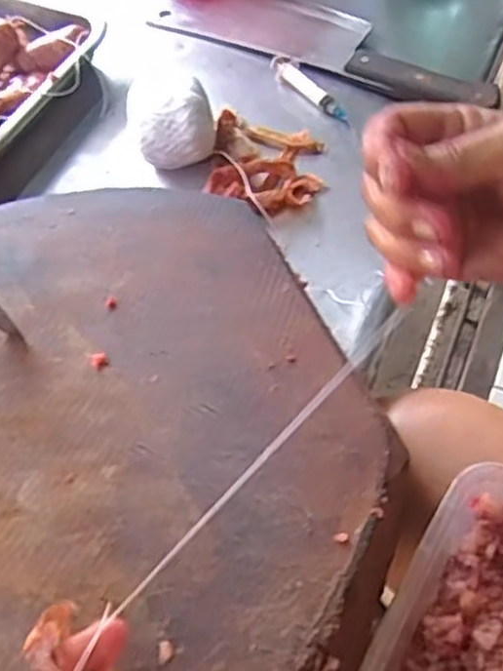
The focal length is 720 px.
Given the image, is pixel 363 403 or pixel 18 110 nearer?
pixel 363 403

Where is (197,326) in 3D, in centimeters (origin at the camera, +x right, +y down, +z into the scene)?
(-2.9, -0.7, 41.2)

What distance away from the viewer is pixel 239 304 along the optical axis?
41.4 cm

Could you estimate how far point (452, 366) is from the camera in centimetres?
122.5

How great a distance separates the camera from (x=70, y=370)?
407 millimetres

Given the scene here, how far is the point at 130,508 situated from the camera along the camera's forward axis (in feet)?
1.191

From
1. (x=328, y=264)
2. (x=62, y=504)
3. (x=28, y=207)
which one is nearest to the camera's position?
(x=62, y=504)

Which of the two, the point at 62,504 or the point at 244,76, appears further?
the point at 244,76

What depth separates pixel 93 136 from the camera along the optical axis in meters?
0.641

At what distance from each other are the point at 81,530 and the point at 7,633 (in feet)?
0.160

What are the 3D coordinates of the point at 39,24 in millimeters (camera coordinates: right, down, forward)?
(-198, -292, 669)

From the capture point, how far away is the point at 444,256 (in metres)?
0.284

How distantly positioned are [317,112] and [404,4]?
6.98 inches

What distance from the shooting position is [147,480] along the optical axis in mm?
369

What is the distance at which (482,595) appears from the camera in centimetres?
38.6

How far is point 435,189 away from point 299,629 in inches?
7.67

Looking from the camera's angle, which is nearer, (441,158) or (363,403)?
(441,158)

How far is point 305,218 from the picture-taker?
21.98 inches

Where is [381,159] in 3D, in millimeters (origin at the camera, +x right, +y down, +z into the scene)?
(53, -72, 283)

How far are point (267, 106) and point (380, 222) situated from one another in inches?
14.43

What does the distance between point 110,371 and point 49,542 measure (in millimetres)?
89

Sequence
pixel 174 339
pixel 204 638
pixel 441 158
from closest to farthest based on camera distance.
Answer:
pixel 441 158 < pixel 204 638 < pixel 174 339

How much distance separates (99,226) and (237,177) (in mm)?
140
